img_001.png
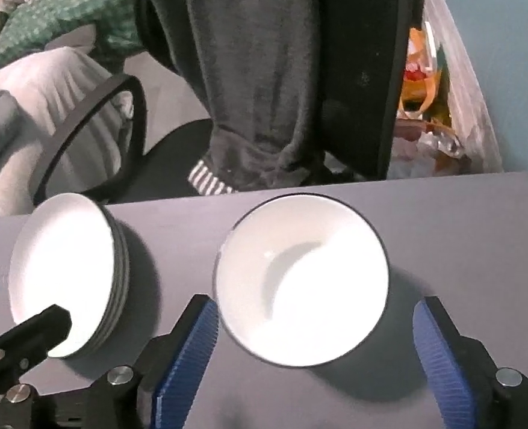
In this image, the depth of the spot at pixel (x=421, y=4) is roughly 84.6 cm.
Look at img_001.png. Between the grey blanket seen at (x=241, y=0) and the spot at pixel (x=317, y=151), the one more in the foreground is the grey blanket seen at (x=241, y=0).
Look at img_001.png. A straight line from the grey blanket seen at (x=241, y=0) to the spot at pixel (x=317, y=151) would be 24.3 cm long.
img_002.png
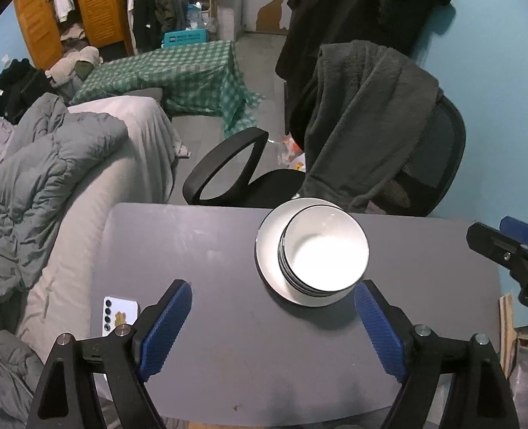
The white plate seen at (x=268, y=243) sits 34.1 cm from the camera.
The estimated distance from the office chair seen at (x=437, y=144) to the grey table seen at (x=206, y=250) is 53.4 cm.
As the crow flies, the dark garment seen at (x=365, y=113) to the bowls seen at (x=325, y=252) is 36.3 cm.
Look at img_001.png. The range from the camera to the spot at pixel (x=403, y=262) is 29.7 cm.
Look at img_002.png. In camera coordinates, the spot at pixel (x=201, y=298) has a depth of 33.7 cm.
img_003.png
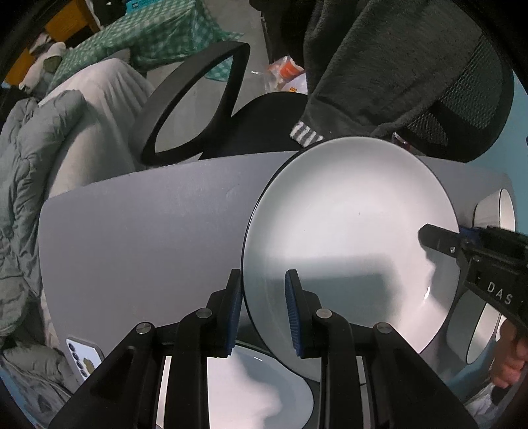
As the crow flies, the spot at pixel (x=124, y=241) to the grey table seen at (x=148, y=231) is 2.8 cm.
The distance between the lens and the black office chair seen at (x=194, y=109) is 86.9 cm.
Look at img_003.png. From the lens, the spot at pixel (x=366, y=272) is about 13.0 cm away.
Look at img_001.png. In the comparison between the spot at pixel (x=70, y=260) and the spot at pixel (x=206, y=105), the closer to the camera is the spot at pixel (x=70, y=260).
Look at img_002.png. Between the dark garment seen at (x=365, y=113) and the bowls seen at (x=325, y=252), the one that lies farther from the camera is the dark garment.
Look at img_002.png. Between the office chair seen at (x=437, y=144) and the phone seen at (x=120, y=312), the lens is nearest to the phone.
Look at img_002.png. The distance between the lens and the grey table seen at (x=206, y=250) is 37.1 cm.
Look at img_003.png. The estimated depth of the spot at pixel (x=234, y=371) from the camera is 12.6 cm.
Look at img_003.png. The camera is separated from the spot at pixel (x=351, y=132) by 36.2 cm.
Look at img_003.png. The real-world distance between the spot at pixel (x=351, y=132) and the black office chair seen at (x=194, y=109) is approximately 82.8 cm.
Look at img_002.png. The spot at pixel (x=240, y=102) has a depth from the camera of 139.7 cm.
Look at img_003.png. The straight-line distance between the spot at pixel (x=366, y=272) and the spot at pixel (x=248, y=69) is 118.9 cm.
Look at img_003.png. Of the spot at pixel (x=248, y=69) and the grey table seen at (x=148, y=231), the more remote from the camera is the spot at pixel (x=248, y=69).
